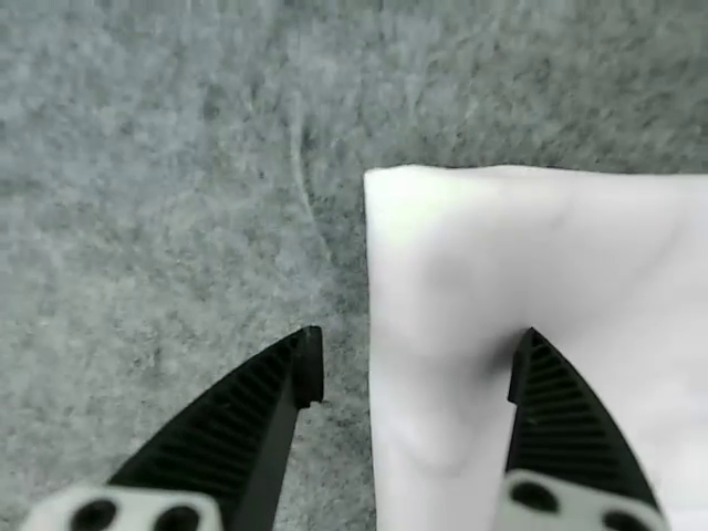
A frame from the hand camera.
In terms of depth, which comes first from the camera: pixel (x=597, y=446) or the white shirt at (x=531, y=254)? Pixel (x=597, y=446)
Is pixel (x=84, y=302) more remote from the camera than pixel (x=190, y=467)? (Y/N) Y
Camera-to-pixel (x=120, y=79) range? 11.6cm
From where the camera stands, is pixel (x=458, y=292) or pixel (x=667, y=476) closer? Pixel (x=458, y=292)
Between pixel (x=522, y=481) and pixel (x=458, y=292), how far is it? 5.9cm
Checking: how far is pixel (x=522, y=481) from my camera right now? 7.7cm
